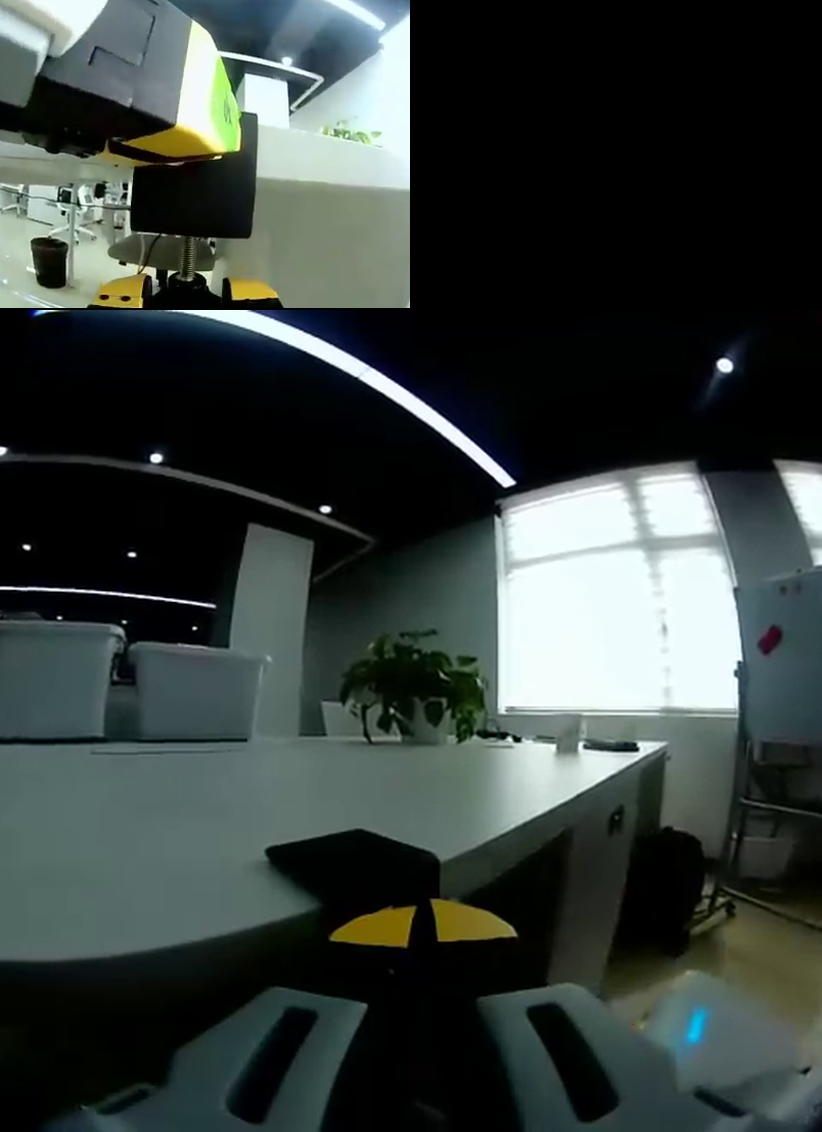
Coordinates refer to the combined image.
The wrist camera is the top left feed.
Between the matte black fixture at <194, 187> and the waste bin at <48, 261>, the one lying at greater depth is the waste bin.
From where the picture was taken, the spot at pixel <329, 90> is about 3.4 meters away.
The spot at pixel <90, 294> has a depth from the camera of 1.0 meters.
